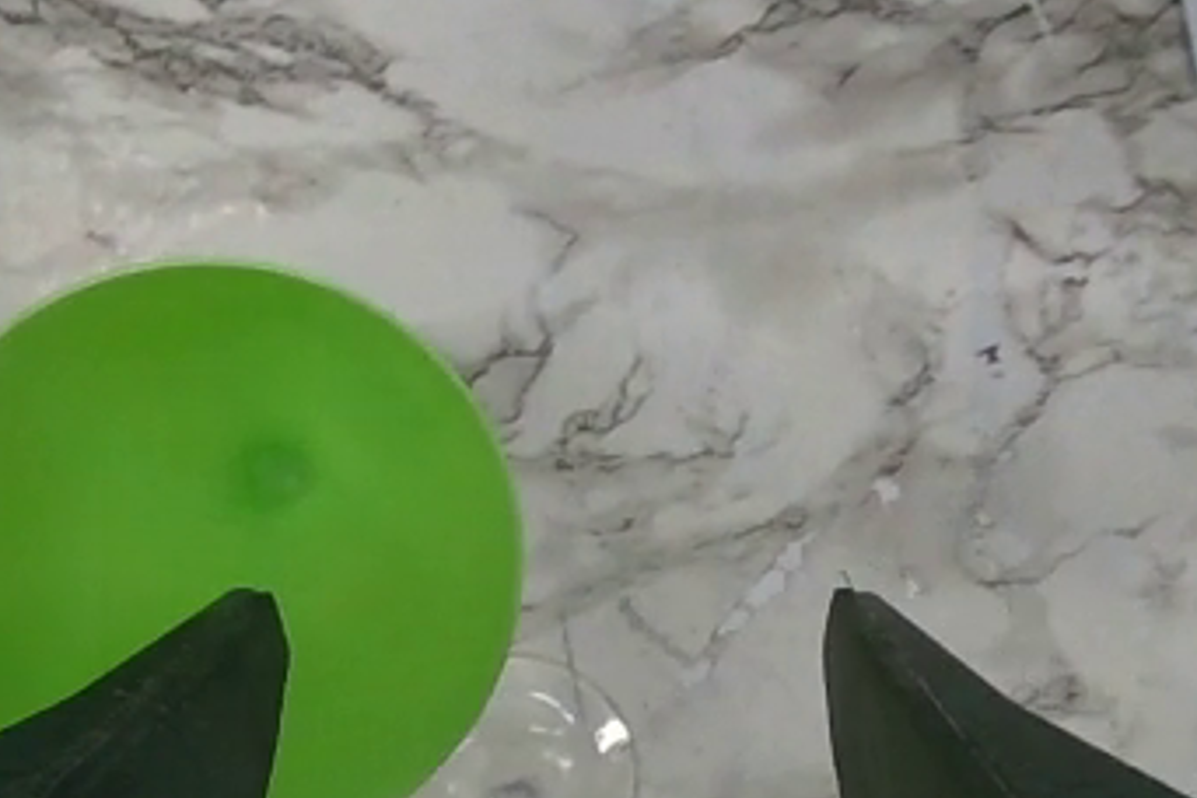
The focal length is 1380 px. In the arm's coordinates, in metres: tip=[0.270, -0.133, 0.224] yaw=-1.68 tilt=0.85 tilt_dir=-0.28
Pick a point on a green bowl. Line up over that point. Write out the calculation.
Green bowl: pixel (180, 432)
Going straight down, the gripper lands at: (516, 576)
Offset right in the picture ≈ -0.045 m
Offset up in the picture ≈ 0.019 m
Picture right, in the arm's axes = (cos(yaw), sin(yaw)) = (cos(-1.68), sin(-1.68)) = (-0.109, -0.994)
Picture up, in the arm's axes = (-sin(yaw), cos(yaw)) = (0.994, -0.109)
Move = offset right * picture right + offset up * picture up = -0.045 * (-0.109, -0.994) + 0.019 * (0.994, -0.109) = (0.024, 0.043) m
New position = tip + move = (0.270, -0.133) + (0.024, 0.043) = (0.294, -0.090) m
Distance to move = sqrt(0.024^2 + 0.043^2) = 0.049 m
Lined up to begin with (within 0.02 m)? 0.049 >= 0.02, so no
